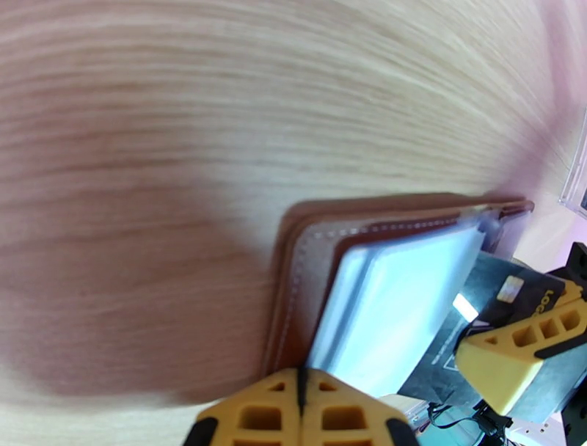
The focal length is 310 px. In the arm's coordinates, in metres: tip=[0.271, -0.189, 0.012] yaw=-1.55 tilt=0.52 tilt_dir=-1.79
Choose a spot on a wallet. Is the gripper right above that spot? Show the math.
Wallet: at (326, 228)
Where the gripper would land: (293, 366)
Gap right in the image ~ 0.006 m
Gap up in the image ~ 0.054 m
Image right, in the arm's axes = (cos(yaw), sin(yaw)) = (cos(-1.55), sin(-1.55)) = (0.021, -1.000)
Image up, in the arm's axes = (-sin(yaw), cos(yaw)) = (1.000, 0.021)
Move = gap right * image right + gap up * image up = 0.006 * (0.021, -1.000) + 0.054 * (1.000, 0.021) = (0.054, -0.005) m
Goal = tip + move = (0.271, -0.189) + (0.054, -0.005) = (0.325, -0.194) m
Distance to move = sqrt(0.054**2 + (-0.005)**2) = 0.054 m
Lined up (within 0.02 m)? 0.054 >= 0.02, so no
